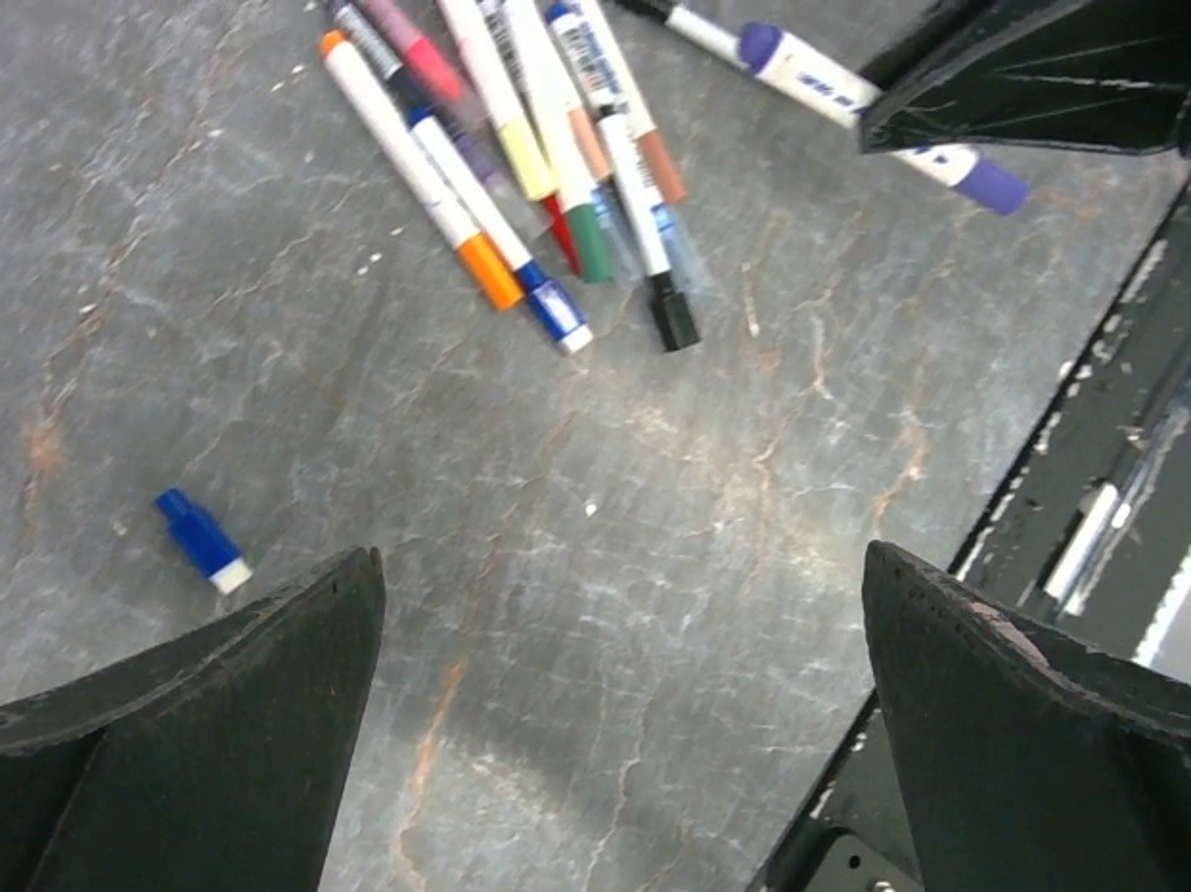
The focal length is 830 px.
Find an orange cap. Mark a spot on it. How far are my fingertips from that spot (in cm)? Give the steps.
Where the fingertips would meet: at (618, 565), depth ≈ 14.9 cm
Orange cap: at (477, 257), depth ≈ 32.7 cm
Ahead = object depth - fingertip depth = 32.7 - 14.9 = 17.8 cm
Right of the fingertips ≈ -5.8 cm
Down from the fingertips ≈ -9.9 cm
Distance = √(ahead² + right² + down²) = √(17.8² + (-5.8)² + (-9.9)²) = 21.2 cm
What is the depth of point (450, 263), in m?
0.33
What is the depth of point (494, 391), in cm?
33.6
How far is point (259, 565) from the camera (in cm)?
30.7
